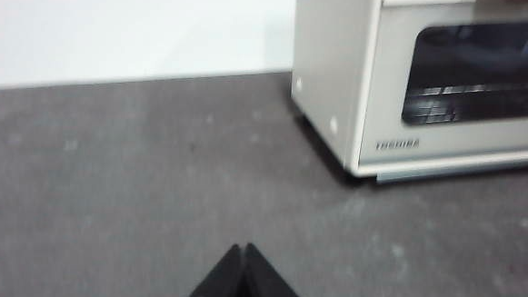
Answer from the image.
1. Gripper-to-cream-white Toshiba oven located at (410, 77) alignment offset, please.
right by 13.5 cm; up by 1.2 cm
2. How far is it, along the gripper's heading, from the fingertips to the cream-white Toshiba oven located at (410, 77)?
~23.5 cm
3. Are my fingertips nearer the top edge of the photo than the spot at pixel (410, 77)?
no
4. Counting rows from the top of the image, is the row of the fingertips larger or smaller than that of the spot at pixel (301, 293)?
smaller
